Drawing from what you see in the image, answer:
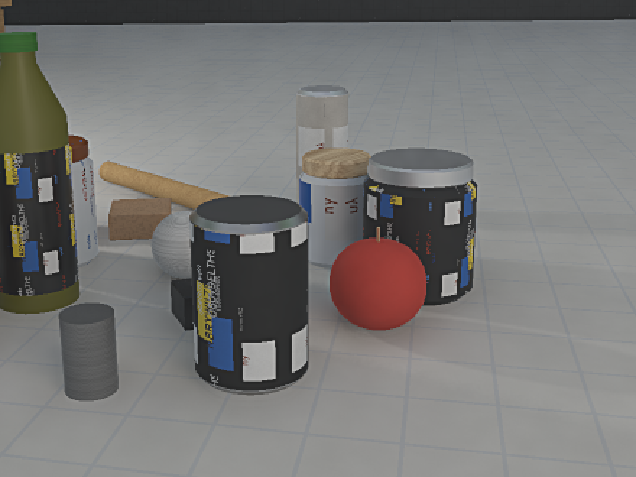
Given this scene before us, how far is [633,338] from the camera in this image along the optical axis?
2.043 feet

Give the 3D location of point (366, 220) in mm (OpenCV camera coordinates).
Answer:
(38, -15, 679)

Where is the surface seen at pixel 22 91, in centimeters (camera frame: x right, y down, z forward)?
(-21.7, -10.7, 60.6)

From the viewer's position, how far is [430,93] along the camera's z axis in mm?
1726

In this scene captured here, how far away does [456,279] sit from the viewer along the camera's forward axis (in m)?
0.669

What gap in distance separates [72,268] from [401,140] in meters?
0.709

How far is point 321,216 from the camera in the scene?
73.2 centimetres

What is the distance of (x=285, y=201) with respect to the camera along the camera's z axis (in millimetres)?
547

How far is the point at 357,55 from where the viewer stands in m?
2.427

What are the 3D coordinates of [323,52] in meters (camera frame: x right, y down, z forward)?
(0.016, -0.550, 2.517)

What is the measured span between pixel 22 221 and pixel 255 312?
0.222m

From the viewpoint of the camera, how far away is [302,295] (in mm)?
533

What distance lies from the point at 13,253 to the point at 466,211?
0.343m

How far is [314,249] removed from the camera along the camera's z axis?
2.445 feet

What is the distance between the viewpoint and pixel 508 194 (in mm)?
988
